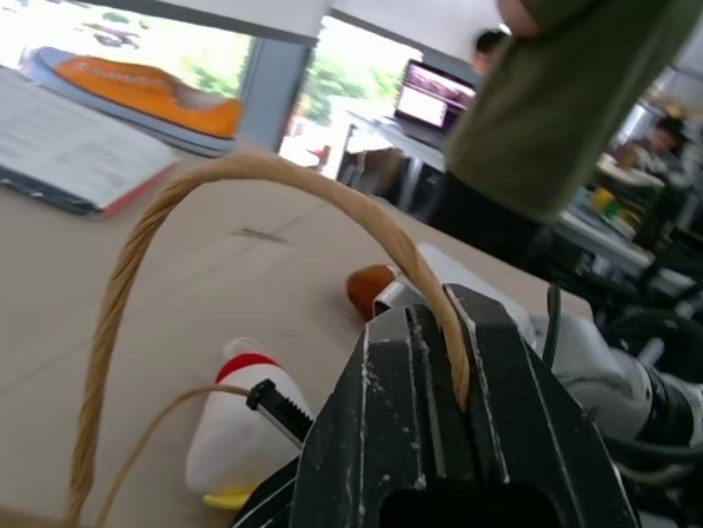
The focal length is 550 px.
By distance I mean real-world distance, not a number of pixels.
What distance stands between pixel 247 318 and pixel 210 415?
0.15 m

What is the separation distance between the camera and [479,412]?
0.06 meters

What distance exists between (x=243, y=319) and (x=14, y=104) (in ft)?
1.14

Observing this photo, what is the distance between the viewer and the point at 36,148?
0.51 m

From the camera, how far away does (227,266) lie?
495 mm

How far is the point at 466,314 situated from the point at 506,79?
1071mm

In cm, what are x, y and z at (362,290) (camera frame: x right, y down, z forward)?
(1.0, 2.3, 47.1)

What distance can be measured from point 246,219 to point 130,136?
5.87 inches

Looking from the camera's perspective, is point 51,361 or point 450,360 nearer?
point 450,360

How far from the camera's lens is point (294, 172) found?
0.09 m

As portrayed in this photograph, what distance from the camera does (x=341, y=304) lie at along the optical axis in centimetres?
50.6

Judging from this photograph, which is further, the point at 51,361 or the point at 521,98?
the point at 521,98

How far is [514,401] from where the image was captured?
0.06 meters

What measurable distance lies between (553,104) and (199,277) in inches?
31.46

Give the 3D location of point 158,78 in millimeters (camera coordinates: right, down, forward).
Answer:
(-248, -239, 721)

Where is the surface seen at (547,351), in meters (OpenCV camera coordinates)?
(0.099, 0.044, 0.269)

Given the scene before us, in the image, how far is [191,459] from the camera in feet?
0.87

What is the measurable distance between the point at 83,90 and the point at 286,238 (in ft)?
1.09

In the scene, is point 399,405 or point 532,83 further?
point 532,83

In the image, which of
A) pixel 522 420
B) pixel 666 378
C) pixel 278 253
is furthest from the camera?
pixel 278 253

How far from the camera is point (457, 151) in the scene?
1129mm

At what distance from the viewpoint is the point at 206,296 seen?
0.44m

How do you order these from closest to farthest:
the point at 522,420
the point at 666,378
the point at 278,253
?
the point at 522,420, the point at 666,378, the point at 278,253
